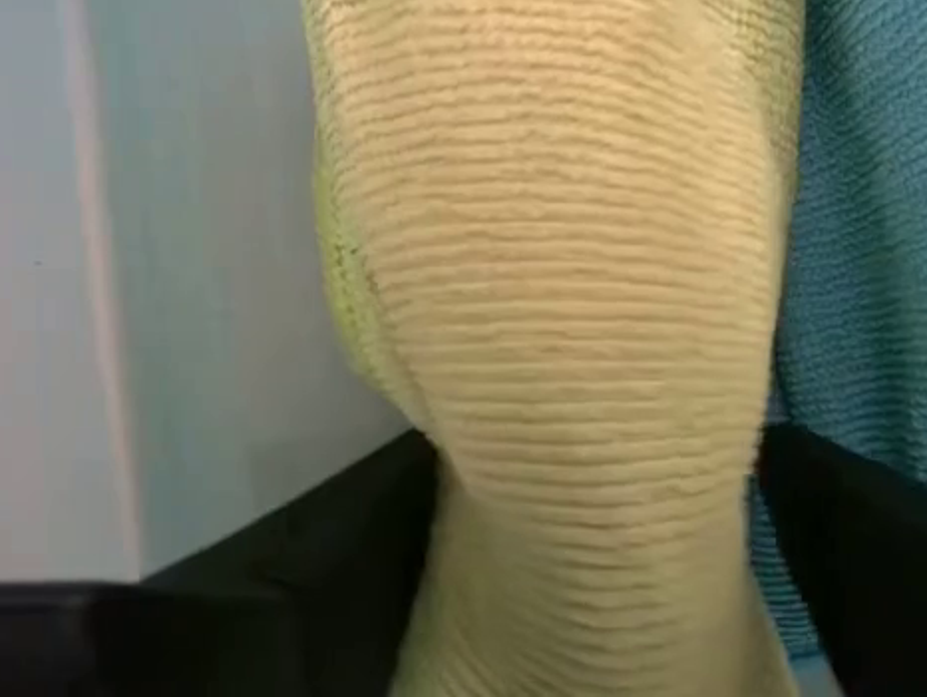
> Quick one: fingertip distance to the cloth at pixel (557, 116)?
6.0 cm from the fingertips.
